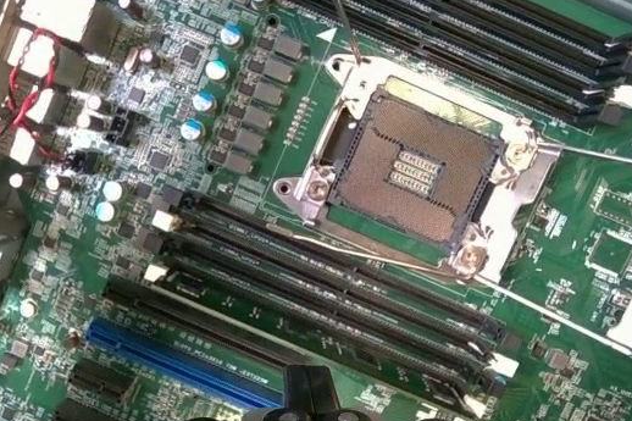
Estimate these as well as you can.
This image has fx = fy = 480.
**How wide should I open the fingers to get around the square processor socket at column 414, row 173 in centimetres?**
5.9

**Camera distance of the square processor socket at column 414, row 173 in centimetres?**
20.4

